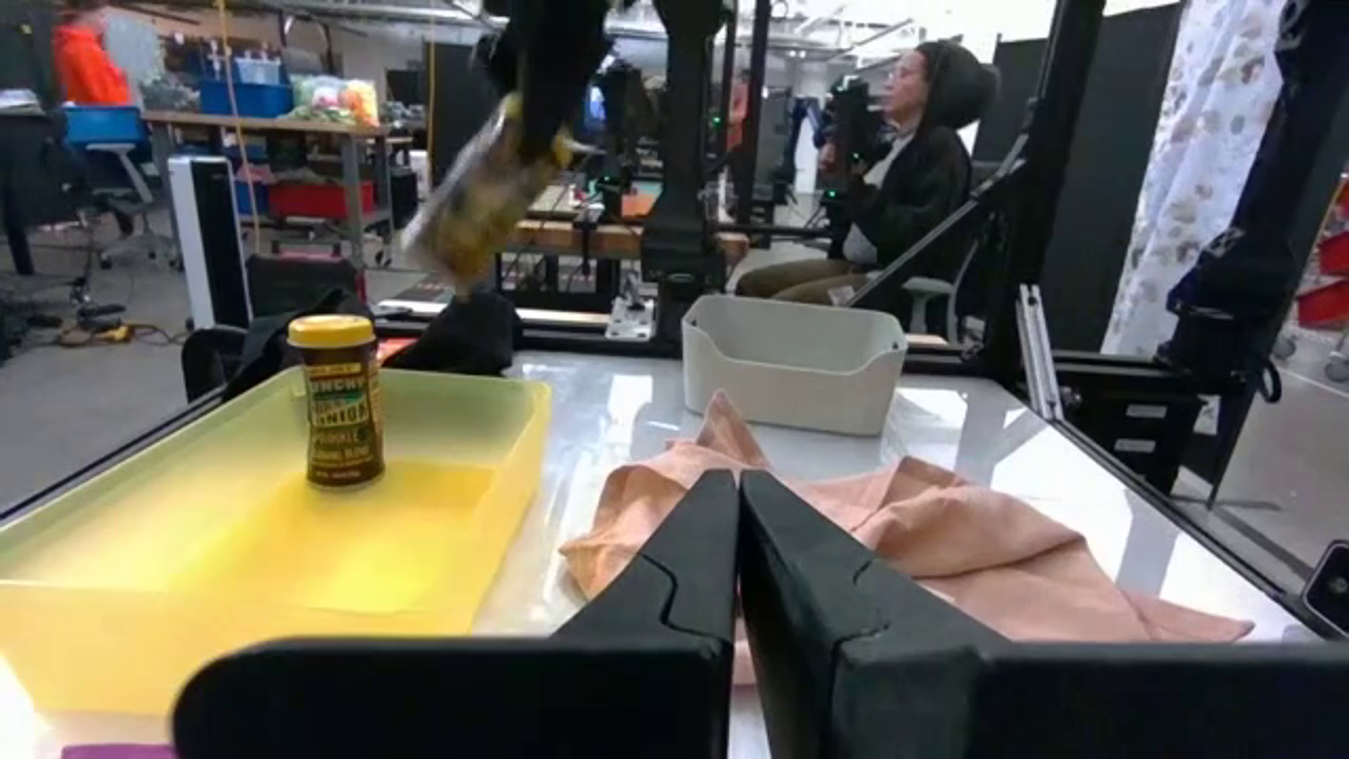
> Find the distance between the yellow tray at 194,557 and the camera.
The camera is 375 mm from the yellow tray at 194,557.
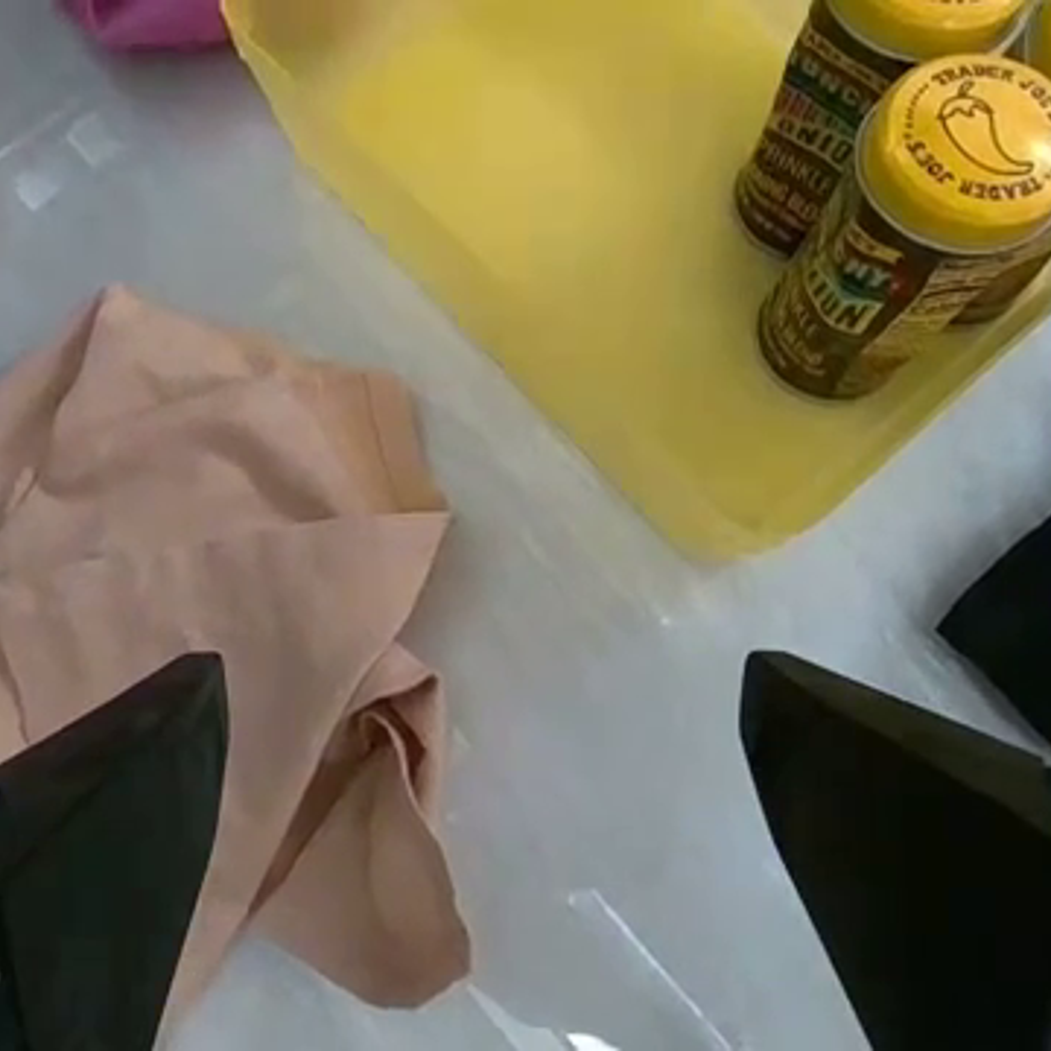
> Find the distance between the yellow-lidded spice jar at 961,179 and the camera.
The camera is 219 mm from the yellow-lidded spice jar at 961,179.
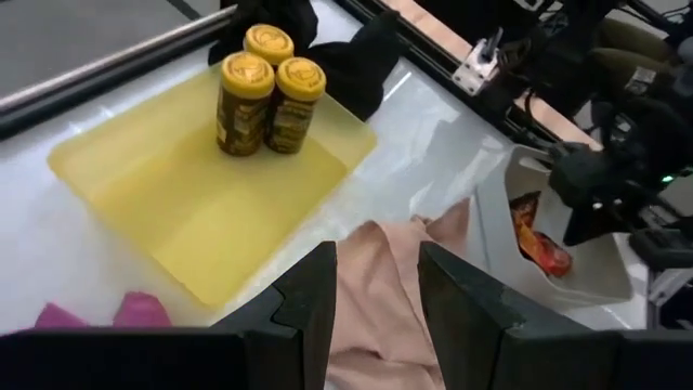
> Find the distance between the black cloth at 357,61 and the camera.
The camera is 466 mm from the black cloth at 357,61.
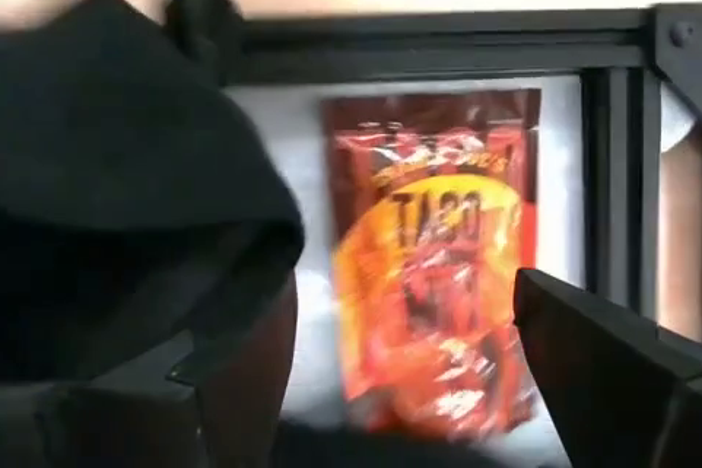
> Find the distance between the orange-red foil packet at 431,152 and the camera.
The camera is 180 mm from the orange-red foil packet at 431,152.
